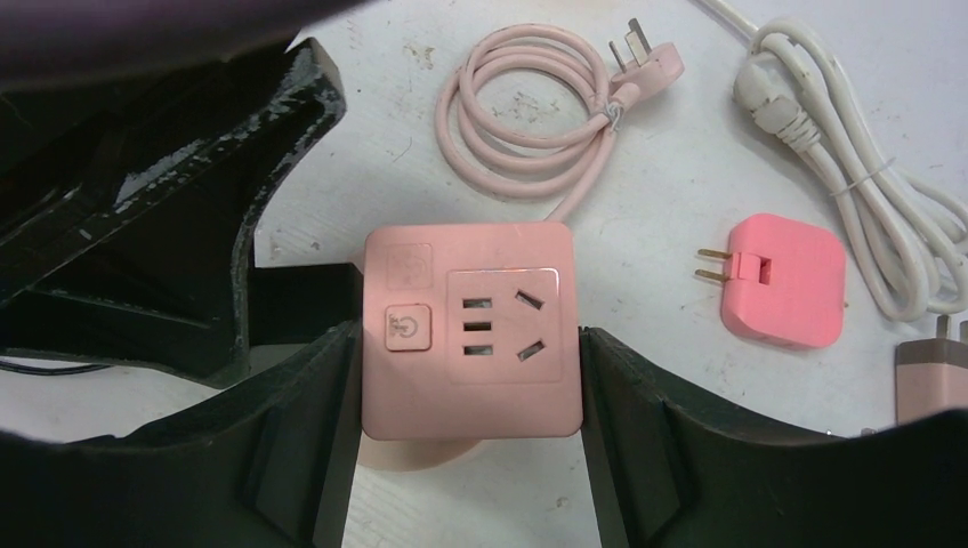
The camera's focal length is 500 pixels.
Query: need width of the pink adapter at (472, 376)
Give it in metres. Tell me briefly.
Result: About 0.058 meters.
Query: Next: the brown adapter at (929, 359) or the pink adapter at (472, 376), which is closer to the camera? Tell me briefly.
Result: I'd say the pink adapter.
